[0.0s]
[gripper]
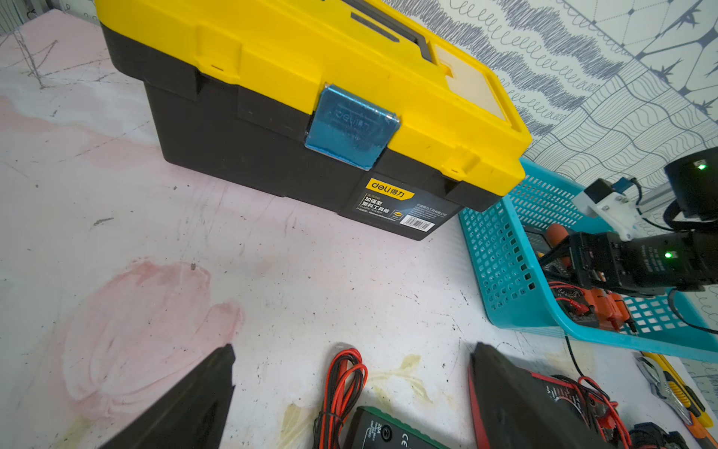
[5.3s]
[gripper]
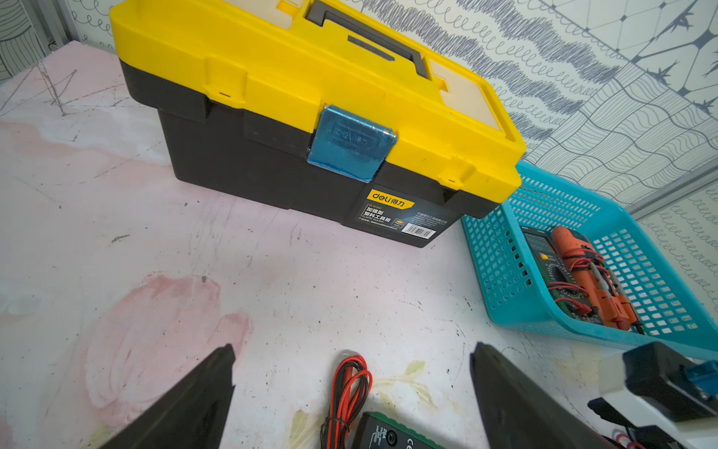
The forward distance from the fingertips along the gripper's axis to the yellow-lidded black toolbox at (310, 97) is 14.9 centimetres.
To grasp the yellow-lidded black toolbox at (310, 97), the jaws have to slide left.
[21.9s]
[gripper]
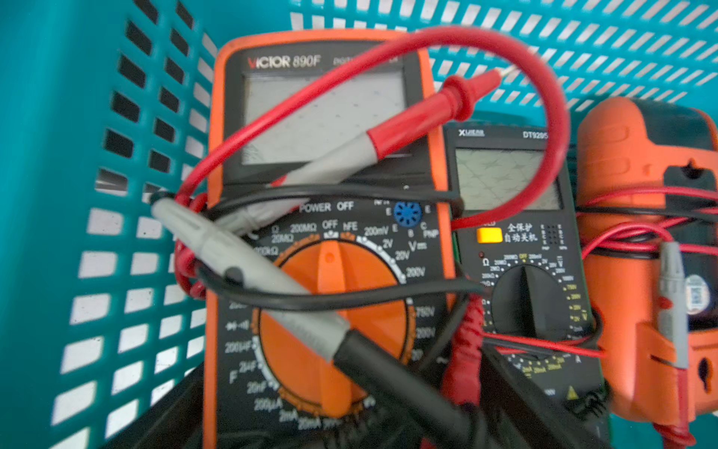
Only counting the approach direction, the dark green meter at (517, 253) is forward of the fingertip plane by 5.9 centimetres.
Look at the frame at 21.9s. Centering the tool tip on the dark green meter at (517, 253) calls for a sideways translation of 9.4 centimetres right.
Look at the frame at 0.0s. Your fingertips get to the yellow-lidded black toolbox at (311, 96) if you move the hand 3.2 centimetres left, 7.9 centimetres up and 14.4 centimetres forward.
